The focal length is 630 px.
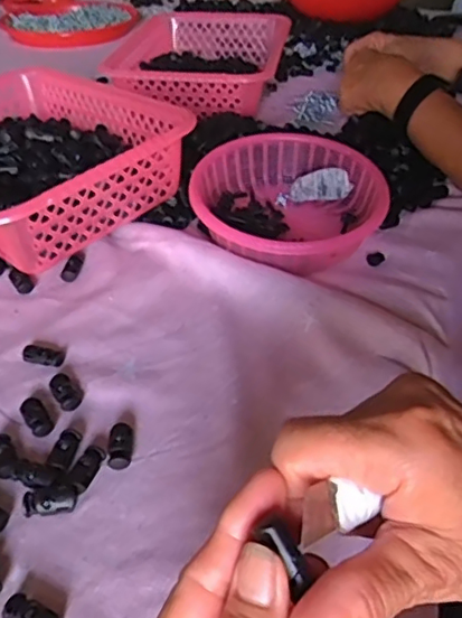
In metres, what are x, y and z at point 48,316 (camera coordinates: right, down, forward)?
(-0.138, 0.005, 0.482)

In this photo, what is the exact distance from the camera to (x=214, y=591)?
0.716ft

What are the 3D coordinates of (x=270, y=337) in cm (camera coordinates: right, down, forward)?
(2.8, 2.0, 45.6)

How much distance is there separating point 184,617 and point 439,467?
9.8 centimetres

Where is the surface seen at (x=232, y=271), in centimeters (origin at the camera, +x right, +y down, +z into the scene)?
(0.1, -3.0, 50.3)

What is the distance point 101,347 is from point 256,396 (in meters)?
0.119

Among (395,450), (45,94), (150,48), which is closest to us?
(395,450)

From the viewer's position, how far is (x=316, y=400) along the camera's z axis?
42.0cm

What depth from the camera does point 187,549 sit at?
13.37 inches

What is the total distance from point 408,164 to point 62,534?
1.593ft

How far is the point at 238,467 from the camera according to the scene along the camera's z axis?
0.378 m

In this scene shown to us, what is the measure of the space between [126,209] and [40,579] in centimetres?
30.1

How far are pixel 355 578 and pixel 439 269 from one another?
1.181 feet

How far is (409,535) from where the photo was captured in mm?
222

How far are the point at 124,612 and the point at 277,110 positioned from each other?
0.632 meters

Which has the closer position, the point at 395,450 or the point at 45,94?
the point at 395,450

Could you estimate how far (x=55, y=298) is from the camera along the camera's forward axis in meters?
0.500

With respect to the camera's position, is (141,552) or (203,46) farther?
(203,46)

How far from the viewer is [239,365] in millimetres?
439

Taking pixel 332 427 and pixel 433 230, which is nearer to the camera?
pixel 332 427

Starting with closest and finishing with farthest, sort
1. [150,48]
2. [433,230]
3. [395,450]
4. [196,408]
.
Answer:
[395,450] → [196,408] → [433,230] → [150,48]

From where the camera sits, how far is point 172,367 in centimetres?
44.0

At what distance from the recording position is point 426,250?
54.2cm
